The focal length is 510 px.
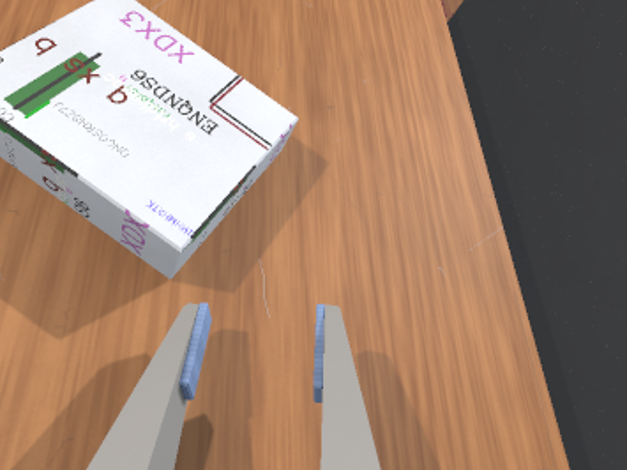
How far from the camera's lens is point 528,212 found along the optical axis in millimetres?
694

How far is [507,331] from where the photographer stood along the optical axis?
20.1 centimetres

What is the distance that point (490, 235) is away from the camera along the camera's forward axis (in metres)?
0.22

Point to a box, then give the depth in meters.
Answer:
(124,124), 0.154 meters

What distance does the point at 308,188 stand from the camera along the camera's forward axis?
0.20 m

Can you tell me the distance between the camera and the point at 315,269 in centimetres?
18.2

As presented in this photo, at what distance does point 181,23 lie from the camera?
21.0 cm
